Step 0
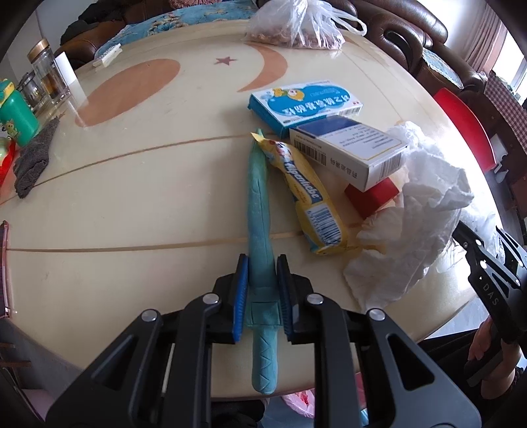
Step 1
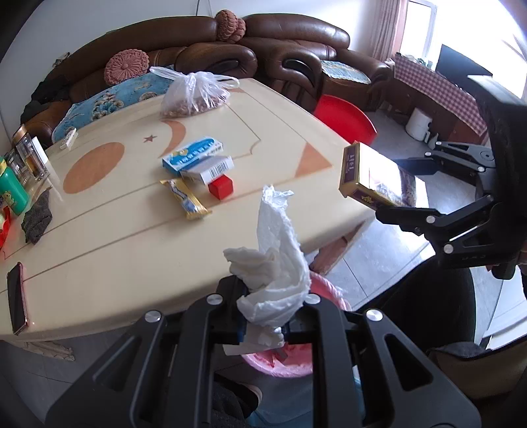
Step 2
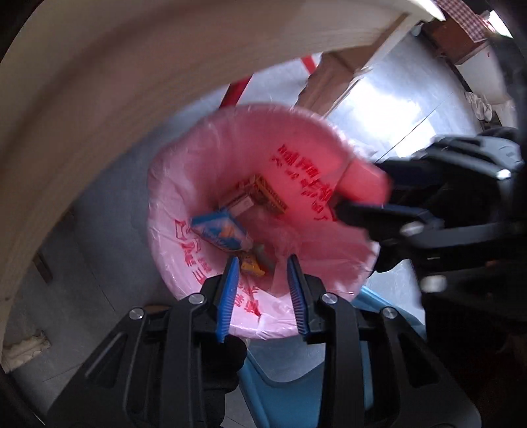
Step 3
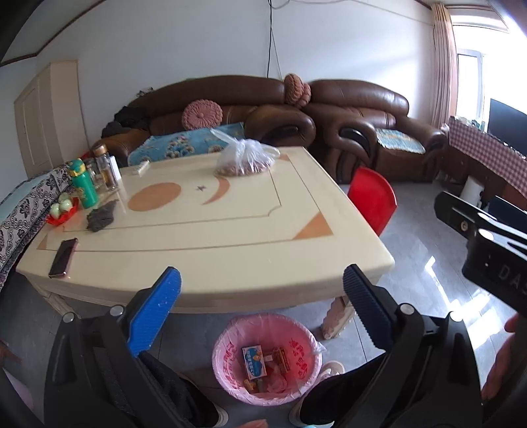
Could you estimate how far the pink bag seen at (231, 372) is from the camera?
Around 42.3 cm
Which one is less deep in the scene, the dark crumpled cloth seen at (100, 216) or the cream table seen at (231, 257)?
The cream table
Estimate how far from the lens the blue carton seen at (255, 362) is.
Around 49.5 cm
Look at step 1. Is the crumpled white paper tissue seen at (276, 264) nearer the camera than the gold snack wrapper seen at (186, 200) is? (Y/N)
Y
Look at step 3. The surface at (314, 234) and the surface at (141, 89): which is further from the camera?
The surface at (141, 89)
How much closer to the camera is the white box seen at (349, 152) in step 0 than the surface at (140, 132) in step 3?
138.6 cm
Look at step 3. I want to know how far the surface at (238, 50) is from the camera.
Around 159.4 cm
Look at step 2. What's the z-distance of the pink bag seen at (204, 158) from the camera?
Around 22.7 cm
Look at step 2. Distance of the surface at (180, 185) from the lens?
Around 21.2 cm
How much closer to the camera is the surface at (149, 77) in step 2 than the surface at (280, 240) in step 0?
7.5 cm
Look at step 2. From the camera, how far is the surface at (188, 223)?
Around 25.4 cm
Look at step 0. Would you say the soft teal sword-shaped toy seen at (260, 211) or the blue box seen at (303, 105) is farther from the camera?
The blue box
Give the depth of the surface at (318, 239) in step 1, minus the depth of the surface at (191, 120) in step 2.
-16.3 cm
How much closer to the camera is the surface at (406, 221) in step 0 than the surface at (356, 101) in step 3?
164.6 cm
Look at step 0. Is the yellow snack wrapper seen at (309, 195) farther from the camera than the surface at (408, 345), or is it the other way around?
The yellow snack wrapper seen at (309, 195)
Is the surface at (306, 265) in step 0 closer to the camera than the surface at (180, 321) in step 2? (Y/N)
N
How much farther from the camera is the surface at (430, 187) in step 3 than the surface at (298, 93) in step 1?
22.6 cm
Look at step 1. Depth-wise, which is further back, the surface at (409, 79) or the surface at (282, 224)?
The surface at (409, 79)
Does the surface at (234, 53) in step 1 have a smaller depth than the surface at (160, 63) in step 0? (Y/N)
N
